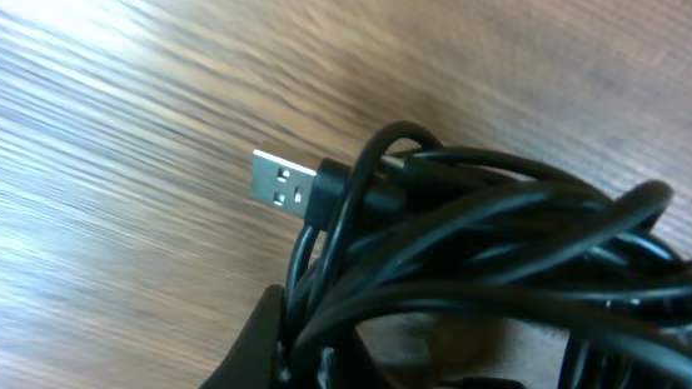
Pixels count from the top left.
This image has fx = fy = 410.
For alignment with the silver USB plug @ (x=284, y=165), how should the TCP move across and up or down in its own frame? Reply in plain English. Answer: The sideways and vertical offset from the gripper's axis to the silver USB plug @ (x=284, y=165) is 0.3cm left and 3.2cm up.
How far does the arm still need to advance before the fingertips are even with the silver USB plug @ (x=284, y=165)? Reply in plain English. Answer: The gripper's remaining advance to be level with the silver USB plug @ (x=284, y=165) is 1.1cm.
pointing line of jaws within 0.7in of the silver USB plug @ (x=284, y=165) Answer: Nope.
